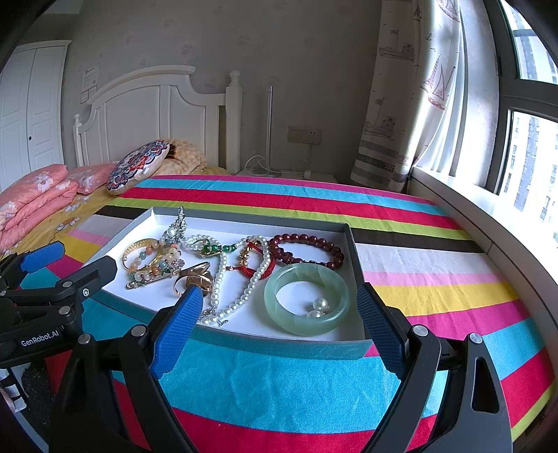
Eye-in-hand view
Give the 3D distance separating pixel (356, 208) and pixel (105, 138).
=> Around 170.0cm
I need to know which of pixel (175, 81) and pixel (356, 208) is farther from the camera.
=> Pixel (175, 81)
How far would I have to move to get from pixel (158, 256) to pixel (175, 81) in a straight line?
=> Around 119.5cm
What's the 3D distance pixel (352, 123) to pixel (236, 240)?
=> Around 99.8cm
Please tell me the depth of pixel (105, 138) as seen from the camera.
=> Around 107.5cm
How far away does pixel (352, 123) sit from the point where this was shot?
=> Around 97.4cm
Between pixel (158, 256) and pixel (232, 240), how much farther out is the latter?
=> Around 5.1cm
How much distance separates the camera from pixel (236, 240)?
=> Around 27.4cm
